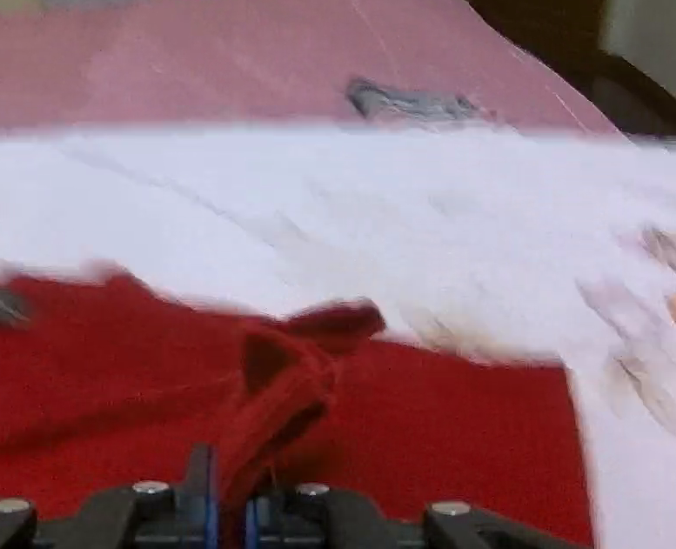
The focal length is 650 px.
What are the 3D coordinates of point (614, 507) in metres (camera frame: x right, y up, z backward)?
(0.102, -0.081, -0.207)

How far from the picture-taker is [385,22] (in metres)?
1.464

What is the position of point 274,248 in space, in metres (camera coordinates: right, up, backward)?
(-0.031, 0.013, -0.312)

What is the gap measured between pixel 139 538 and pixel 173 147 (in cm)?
33.1

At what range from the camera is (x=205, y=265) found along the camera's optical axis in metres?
0.297

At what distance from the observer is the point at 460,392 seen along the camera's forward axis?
219mm

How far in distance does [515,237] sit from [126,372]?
0.212 metres

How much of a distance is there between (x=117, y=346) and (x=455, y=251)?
0.170 m

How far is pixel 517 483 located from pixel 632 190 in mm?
272

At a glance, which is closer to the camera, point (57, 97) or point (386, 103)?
point (386, 103)

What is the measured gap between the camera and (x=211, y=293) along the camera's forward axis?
28.2 cm

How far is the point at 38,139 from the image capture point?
39.6 cm

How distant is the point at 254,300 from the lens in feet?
0.923

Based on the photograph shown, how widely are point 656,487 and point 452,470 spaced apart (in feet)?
0.306

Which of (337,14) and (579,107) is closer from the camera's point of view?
(579,107)

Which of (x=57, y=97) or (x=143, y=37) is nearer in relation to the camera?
(x=57, y=97)

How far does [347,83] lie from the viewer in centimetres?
111.9

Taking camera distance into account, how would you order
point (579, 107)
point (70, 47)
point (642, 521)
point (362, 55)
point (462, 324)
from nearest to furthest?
1. point (642, 521)
2. point (462, 324)
3. point (579, 107)
4. point (362, 55)
5. point (70, 47)

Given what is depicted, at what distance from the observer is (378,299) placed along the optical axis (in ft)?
0.942

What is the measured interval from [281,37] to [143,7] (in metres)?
0.536

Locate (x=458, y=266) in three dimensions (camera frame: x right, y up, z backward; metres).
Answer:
(0.059, 0.004, -0.312)

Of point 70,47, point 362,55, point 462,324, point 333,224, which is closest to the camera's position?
point 462,324

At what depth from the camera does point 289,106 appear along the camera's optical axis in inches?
40.49
